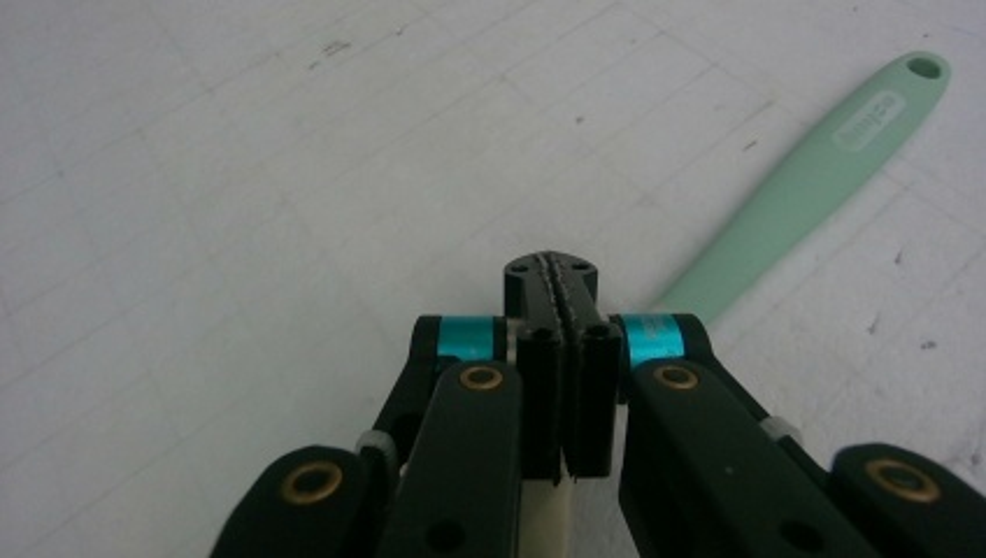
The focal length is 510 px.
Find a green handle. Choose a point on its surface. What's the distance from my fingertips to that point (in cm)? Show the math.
Where the fingertips would meet: pixel (532, 308), depth ~ 11.2 cm
Green handle: pixel (854, 140), depth ~ 12.7 cm
Ahead = object depth - fingertip depth = 12.7 - 11.2 = 1.5 cm
Right of the fingertips ~ 8.3 cm
Down from the fingertips ~ -4.2 cm
Total distance = sqrt(ahead**2 + right**2 + down**2) = sqrt(1.5**2 + 8.3**2 + (-4.2)**2) = 9.4 cm
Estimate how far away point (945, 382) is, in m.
0.100
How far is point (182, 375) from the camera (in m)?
0.115
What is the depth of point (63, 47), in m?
0.173
